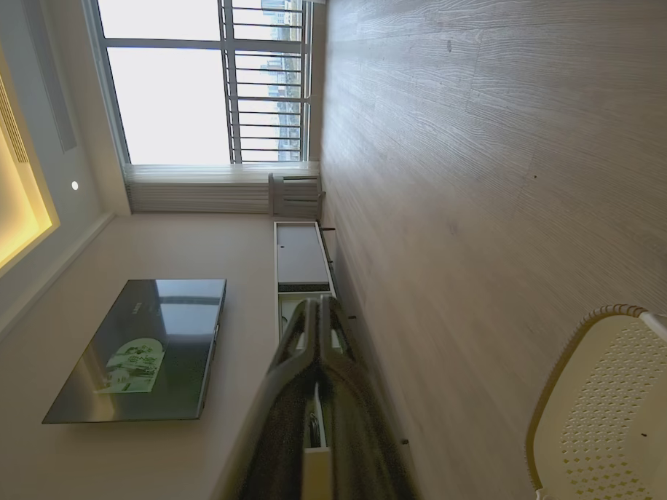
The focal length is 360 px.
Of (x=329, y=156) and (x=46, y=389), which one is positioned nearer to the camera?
(x=46, y=389)

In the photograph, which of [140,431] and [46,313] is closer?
[140,431]

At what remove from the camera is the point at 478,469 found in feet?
3.084

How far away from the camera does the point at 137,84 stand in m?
3.571

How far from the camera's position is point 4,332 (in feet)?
7.198

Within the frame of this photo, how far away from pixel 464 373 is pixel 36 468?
1.864 meters

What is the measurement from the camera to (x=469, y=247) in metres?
0.944

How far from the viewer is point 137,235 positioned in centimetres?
338.5

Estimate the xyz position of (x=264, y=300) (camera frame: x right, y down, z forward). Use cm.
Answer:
(-50.0, 36.7, 259.1)

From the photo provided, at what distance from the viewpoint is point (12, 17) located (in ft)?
8.500

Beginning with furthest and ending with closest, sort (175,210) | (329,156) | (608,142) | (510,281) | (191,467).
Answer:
(175,210) > (329,156) > (191,467) > (510,281) > (608,142)

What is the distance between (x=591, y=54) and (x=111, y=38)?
4.247 m

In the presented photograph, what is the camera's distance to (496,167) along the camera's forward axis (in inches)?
31.80

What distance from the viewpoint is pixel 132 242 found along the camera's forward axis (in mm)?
3281

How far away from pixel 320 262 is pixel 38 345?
1861mm

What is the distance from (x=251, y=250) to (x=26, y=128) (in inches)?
80.71

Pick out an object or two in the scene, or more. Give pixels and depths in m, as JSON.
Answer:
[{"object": "low cabinet", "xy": [303, 257], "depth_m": 2.404}, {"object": "basket", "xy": [651, 410], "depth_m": 0.420}, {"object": "wall TV", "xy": [142, 353], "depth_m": 1.993}]

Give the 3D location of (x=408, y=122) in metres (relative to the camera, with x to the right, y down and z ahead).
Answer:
(0.274, -0.470, 1.336)
